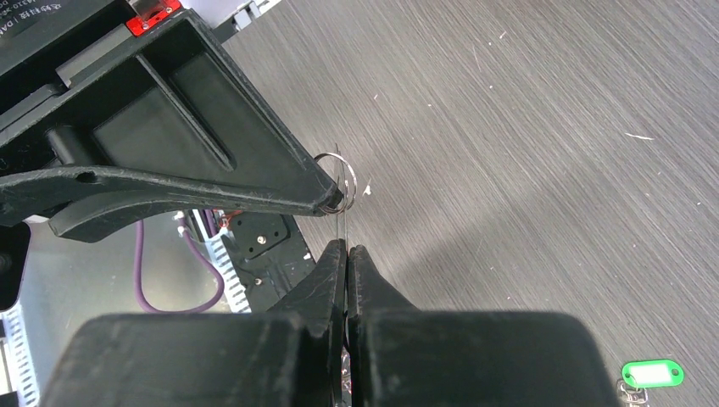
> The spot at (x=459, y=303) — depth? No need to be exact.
40 cm.
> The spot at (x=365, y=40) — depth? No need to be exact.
49 cm.
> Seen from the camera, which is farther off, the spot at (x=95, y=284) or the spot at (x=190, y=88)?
The spot at (x=95, y=284).
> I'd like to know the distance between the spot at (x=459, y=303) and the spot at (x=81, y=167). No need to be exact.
36 cm.
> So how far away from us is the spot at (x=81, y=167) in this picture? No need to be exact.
12 cm.
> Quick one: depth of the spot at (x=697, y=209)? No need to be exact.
35 cm.
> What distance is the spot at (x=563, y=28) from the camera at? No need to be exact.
42 cm.
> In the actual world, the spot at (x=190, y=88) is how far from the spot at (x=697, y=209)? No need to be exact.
45 cm.
